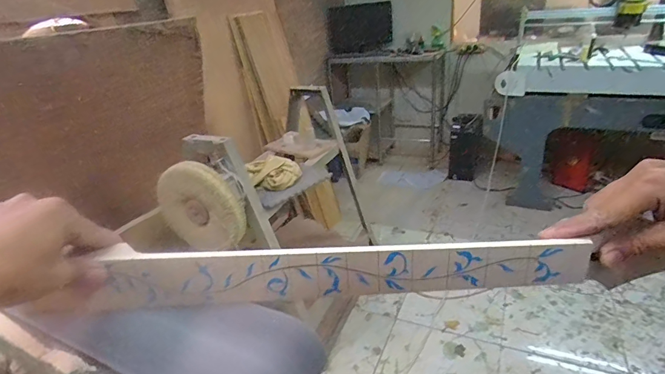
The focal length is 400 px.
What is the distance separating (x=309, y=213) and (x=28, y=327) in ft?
5.788

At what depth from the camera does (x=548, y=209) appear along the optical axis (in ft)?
7.406

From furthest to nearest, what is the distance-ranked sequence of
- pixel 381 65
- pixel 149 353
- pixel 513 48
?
pixel 381 65 > pixel 513 48 > pixel 149 353

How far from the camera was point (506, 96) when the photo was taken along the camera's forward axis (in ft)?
6.680

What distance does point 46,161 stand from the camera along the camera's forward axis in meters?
1.017

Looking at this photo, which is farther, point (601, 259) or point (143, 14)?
point (143, 14)

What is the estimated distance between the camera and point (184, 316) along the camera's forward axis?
0.359 meters

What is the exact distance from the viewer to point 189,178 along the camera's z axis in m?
0.999

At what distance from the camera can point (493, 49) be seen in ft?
8.069

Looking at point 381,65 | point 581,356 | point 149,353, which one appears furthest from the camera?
point 381,65

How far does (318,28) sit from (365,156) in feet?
3.083

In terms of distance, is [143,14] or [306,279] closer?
[306,279]

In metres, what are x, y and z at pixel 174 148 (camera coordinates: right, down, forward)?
(-0.528, -0.129, 1.340)

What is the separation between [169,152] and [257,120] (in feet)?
2.176

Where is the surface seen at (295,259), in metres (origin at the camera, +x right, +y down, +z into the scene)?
(-0.032, 0.062, 0.345)

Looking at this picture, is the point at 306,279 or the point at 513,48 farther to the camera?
the point at 513,48

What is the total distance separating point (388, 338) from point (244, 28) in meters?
1.480

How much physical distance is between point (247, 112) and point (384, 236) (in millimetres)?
897

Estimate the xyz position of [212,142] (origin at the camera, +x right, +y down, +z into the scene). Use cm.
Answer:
(-33.9, -12.6, 113.5)

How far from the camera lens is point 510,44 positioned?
2.304 m

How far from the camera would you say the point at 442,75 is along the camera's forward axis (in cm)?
276.3

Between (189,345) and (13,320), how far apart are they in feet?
0.618

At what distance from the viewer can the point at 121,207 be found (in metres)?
1.219
